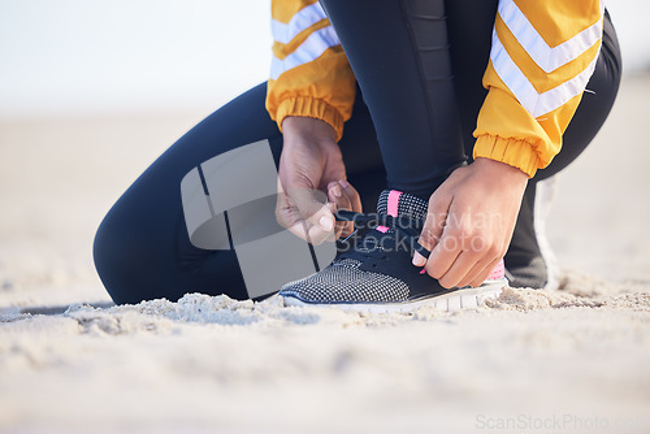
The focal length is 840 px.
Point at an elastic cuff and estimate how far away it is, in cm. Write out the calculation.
Position in the image: (311, 112)
Edges: (278, 105), (342, 120)
Size in pixels = √((342 − 278)² + (120 − 105)²) = 66 px
Physical size ≈ 8.0 cm
Distance = focal length × physical size ÷ size in pixels = 840 × 8.0 ÷ 66 = 101.8 cm
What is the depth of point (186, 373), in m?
0.675
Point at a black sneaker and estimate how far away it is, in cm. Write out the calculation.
Position in the image: (386, 268)
Edges: (280, 291), (501, 265)
Size in pixels = √((501 − 280)² + (291 − 265)²) = 223 px
Physical size ≈ 23.8 cm
Distance = focal length × physical size ÷ size in pixels = 840 × 23.8 ÷ 223 = 89.7 cm
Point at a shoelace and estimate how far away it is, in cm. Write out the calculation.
Position in the image: (388, 222)
Edges: (336, 212), (430, 252)
Size in pixels = √((430 − 336)² + (252 − 212)²) = 102 px
Physical size ≈ 11.2 cm
Distance = focal length × physical size ÷ size in pixels = 840 × 11.2 ÷ 102 = 92.2 cm
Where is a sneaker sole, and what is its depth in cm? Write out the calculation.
Position in the image: (411, 306)
Edges: (286, 306), (507, 285)
Size in pixels = √((507 − 286)² + (306 − 285)²) = 222 px
Physical size ≈ 24.4 cm
Distance = focal length × physical size ÷ size in pixels = 840 × 24.4 ÷ 222 = 92.3 cm
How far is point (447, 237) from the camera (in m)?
0.842
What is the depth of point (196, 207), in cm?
110.9
